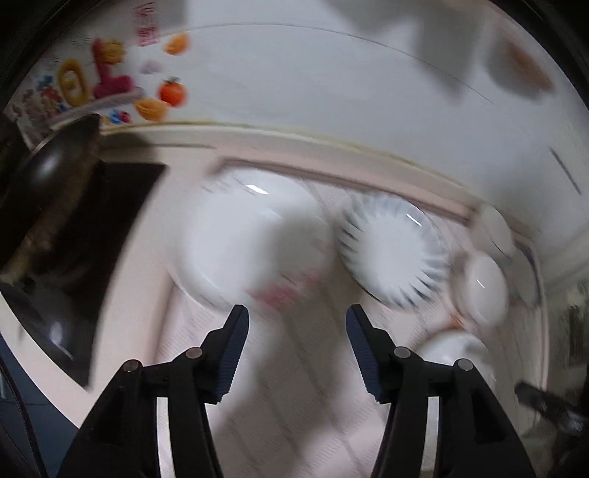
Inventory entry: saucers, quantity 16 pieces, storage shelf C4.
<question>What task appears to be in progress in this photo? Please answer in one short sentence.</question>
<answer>A gripper appears to be handling or arranging dishes.</answer>
<question>Report the depth value at the large white plate seen at <239, 243>.</question>
<answer>Around 32.5cm</answer>
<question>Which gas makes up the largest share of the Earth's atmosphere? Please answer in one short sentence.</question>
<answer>Nitrogen makes up the largest share of the Earth's atmosphere.</answer>
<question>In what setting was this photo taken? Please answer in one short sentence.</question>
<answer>The photo appears to have been taken at a kitchen counter.</answer>
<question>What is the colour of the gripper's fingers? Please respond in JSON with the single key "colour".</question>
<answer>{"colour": "black"}</answer>
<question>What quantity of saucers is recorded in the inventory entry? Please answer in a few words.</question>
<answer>16 pieces</answer>
